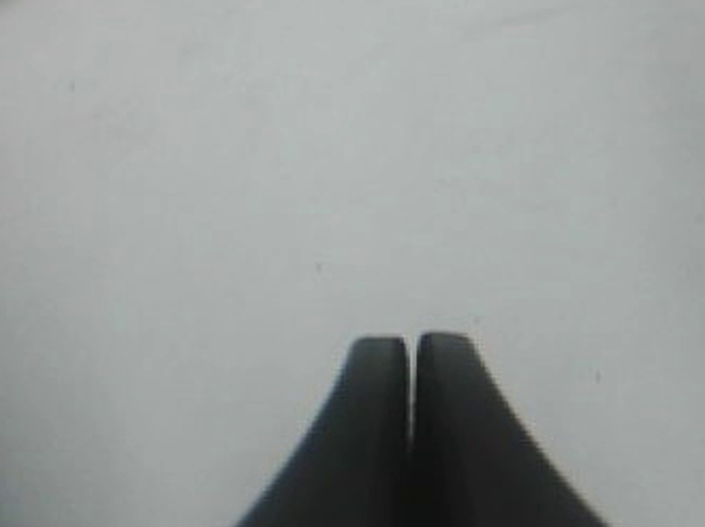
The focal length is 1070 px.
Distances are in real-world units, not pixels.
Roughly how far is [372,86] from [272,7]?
3.8 cm

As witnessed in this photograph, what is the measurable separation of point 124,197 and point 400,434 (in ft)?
0.639

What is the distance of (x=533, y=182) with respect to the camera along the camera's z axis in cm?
21.1

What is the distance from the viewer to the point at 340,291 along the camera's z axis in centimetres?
23.7

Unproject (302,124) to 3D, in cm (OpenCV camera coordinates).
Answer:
(-1.2, -3.2, 24.6)

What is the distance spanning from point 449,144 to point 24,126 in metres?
0.141

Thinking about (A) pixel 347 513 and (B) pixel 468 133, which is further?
(B) pixel 468 133

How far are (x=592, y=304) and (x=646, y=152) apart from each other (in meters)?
0.030

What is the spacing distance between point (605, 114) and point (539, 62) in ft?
0.061

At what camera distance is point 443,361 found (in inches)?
4.35

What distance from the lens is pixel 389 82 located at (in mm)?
232

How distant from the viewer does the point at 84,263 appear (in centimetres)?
28.7

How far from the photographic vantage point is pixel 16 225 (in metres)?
0.305

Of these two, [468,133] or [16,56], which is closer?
[468,133]

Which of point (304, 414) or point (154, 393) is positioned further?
point (154, 393)

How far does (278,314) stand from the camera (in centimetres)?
24.8

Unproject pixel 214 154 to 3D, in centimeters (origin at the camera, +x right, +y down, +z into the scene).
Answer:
(-3.4, -2.7, 26.2)

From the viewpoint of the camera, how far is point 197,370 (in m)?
0.262

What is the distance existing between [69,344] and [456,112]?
128mm

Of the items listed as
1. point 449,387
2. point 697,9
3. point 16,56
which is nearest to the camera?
point 449,387

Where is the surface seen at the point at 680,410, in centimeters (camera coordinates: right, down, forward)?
(5.8, 2.6, 19.2)

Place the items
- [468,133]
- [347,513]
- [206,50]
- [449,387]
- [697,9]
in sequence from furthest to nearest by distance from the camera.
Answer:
[206,50] → [468,133] → [697,9] → [449,387] → [347,513]

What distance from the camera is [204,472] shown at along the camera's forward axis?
0.848 ft
